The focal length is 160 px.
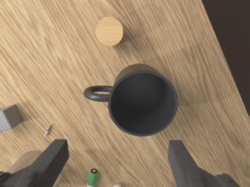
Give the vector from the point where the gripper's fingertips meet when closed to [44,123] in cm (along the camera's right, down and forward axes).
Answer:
(-13.5, 1.0, 16.7)

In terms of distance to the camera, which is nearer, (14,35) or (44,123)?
(14,35)

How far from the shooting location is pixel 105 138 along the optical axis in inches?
11.51

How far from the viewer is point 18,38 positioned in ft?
0.817

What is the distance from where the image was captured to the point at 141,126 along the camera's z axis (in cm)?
22.2

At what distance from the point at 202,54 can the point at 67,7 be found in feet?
0.701

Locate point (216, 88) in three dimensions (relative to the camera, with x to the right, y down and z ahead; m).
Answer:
(0.151, -0.008, 0.262)

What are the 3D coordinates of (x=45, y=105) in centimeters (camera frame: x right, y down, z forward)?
(-13.3, 2.0, 27.8)

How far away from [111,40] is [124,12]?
0.060 meters

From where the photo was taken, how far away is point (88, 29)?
0.797 feet

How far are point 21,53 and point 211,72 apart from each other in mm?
297

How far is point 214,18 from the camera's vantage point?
34.15 inches

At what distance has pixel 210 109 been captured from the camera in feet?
0.892

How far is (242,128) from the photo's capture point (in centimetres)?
28.0

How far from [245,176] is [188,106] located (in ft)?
0.629

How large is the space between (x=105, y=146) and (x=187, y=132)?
0.149 meters

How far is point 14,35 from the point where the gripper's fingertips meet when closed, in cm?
24.1

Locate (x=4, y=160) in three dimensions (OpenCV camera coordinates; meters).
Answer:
(-0.223, 0.124, 0.310)

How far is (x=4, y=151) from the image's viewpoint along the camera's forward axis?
0.305 m

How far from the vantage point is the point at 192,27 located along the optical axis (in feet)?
0.780

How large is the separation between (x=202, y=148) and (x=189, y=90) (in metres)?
0.116
